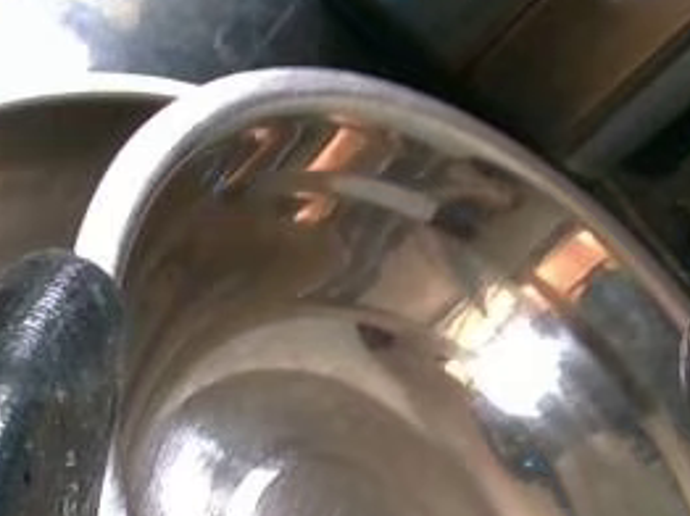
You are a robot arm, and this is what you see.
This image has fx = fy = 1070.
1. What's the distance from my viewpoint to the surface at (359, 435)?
~19.4 cm
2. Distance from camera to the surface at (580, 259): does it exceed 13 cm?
yep
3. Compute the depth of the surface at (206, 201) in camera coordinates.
~16.2 cm
